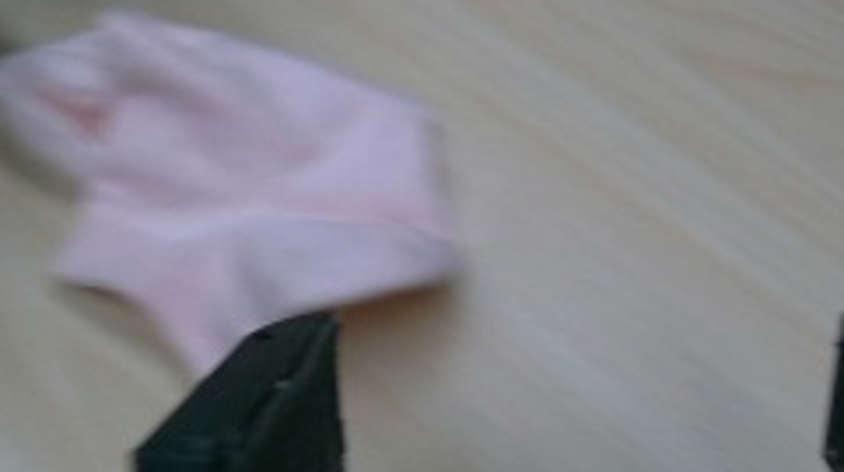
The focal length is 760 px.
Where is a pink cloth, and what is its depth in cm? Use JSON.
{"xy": [250, 166], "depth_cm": 19.8}
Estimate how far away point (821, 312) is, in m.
0.181
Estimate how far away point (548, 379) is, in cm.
17.1
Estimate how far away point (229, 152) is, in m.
0.200
